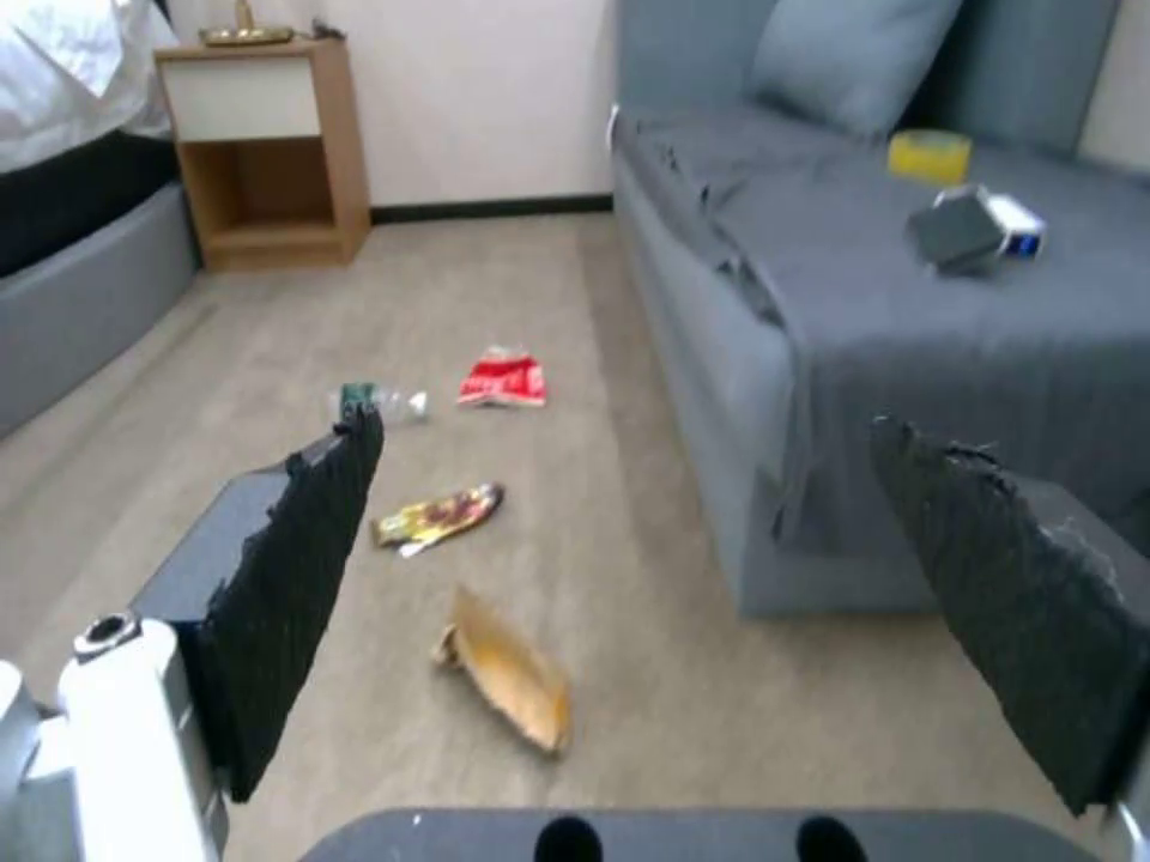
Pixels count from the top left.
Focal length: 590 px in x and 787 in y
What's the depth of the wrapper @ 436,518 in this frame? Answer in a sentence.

Along the camera's viewing axis, the wrapper @ 436,518 is 34.5 inches out.

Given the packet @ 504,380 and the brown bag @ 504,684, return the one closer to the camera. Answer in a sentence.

The nearer to the camera, of the packet @ 504,380 and the brown bag @ 504,684, is the brown bag.

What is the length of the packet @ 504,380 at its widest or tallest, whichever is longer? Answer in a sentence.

The overall length of the packet @ 504,380 works out to 6.1 inches.

